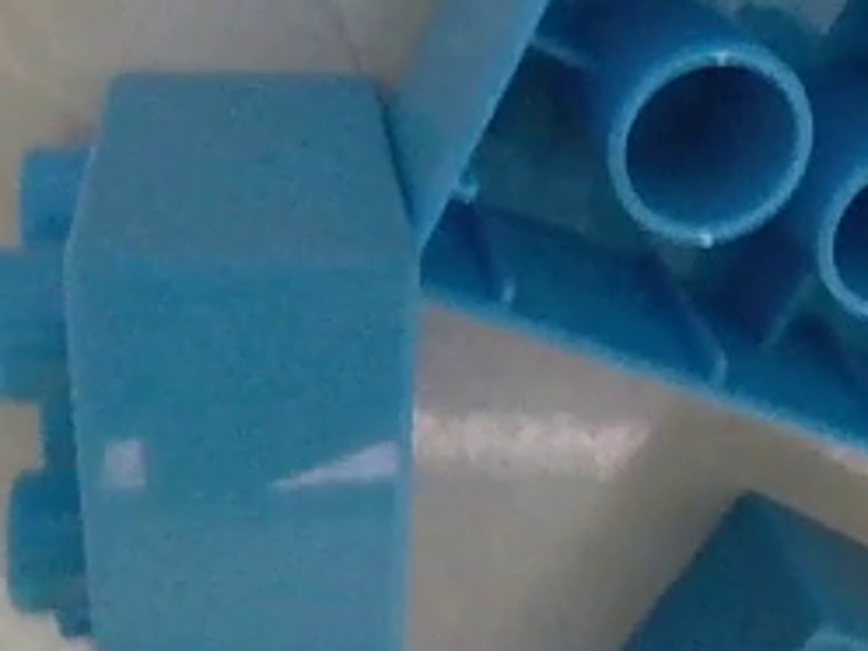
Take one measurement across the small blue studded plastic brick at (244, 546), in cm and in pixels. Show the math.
True size ≈ 2.5 cm
Edges: (8, 546), (404, 546)
Apparent size = 404 - 8 = 396 px
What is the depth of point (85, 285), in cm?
7.3
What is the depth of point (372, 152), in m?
0.089
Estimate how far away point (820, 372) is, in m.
0.100
